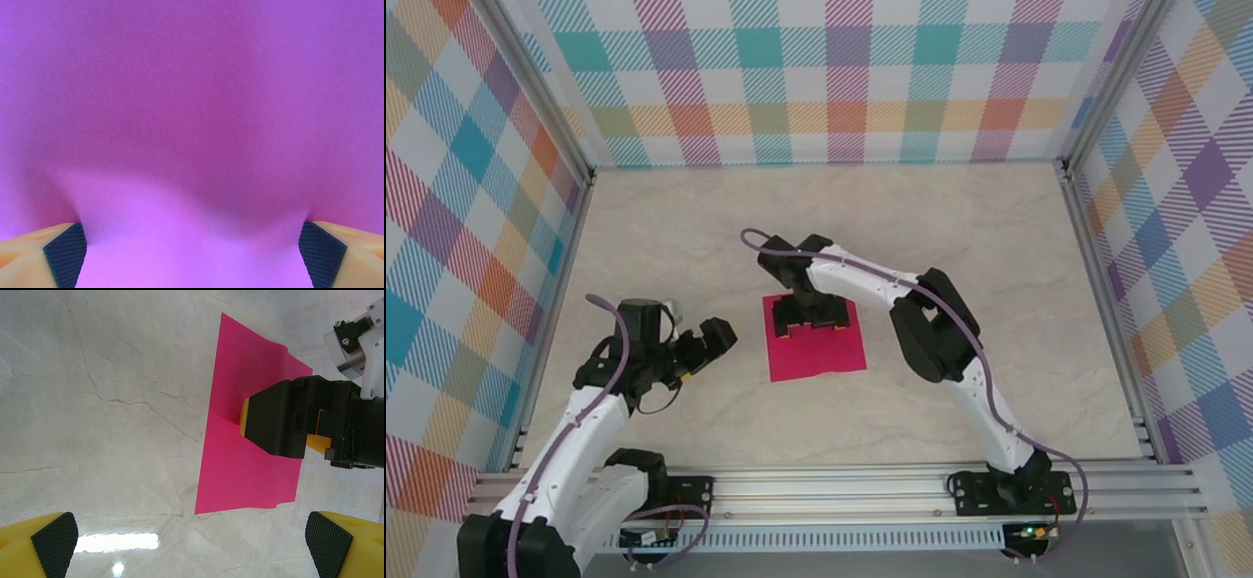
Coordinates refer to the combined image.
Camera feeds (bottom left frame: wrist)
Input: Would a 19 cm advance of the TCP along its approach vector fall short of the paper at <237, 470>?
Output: No
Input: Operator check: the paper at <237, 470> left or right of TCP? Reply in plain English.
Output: To grasp the paper at <237, 470>, the jaws have to slide right.
